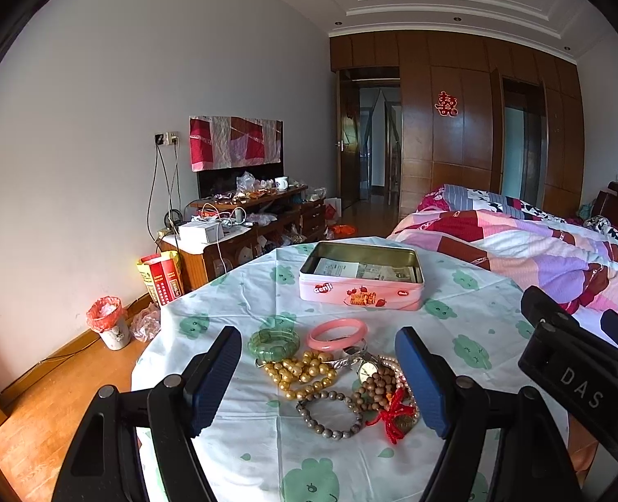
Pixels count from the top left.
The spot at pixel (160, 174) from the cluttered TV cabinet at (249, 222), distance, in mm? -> 679
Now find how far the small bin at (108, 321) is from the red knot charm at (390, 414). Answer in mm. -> 1325
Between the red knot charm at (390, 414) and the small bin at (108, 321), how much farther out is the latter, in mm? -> 751
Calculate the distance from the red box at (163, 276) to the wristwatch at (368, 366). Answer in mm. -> 1351
